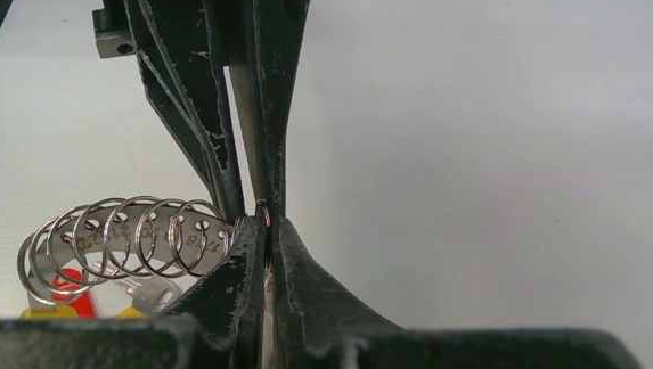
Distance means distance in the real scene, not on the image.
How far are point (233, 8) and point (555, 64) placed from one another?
409 millimetres

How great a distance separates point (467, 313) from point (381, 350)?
0.919ft

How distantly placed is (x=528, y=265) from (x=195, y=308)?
28.5cm

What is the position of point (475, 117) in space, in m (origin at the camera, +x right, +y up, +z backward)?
(0.118, 0.054, -0.405)

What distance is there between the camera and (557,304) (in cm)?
31.0

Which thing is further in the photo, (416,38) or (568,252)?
(416,38)

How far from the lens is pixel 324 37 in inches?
17.30

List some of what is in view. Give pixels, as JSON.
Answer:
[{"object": "thin ring", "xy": [268, 230]}]

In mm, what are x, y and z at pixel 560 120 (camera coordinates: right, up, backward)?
(190, 53, -420)

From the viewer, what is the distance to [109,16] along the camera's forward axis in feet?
0.55

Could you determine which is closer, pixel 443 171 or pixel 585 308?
pixel 585 308

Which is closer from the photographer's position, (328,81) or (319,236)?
(319,236)

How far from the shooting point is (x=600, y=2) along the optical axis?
1.828ft

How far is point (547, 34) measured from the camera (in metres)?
0.50

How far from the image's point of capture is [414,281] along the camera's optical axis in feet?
0.99

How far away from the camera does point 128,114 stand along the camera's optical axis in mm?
343

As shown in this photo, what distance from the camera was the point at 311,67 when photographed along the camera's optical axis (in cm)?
40.9

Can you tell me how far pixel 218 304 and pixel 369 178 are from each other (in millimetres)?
268
